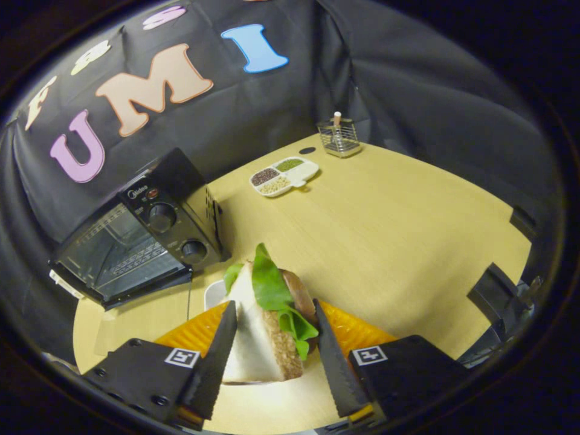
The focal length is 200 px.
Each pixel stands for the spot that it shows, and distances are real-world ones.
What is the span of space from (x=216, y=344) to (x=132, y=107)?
0.767 meters

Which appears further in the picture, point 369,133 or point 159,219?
point 369,133

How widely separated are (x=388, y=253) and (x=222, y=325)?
0.717ft

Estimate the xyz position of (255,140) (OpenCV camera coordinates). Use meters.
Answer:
(-0.118, -0.315, 0.647)

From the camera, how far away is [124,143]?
1.510 ft

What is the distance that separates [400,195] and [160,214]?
0.365 m

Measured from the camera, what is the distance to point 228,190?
1.725 feet

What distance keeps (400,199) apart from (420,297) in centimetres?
19.1

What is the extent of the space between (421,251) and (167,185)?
0.341 m

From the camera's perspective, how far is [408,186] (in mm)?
315

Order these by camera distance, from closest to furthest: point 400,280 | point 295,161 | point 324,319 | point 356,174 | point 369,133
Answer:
1. point 324,319
2. point 400,280
3. point 356,174
4. point 295,161
5. point 369,133

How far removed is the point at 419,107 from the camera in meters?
0.508

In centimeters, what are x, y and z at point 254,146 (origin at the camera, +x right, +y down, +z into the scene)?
(-12.2, -29.3, 66.1)

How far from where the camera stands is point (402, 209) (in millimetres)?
281

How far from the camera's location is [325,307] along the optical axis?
0.400ft

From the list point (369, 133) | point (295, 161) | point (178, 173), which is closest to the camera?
point (178, 173)

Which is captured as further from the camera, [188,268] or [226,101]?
[226,101]

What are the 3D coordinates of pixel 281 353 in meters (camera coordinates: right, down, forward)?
(-0.003, 0.093, 0.091)

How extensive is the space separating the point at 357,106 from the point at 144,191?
0.865 metres

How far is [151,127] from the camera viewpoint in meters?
0.477

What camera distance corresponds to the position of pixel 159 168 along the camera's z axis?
0.684 feet

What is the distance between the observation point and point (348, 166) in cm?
43.0

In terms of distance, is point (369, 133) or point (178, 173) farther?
point (369, 133)
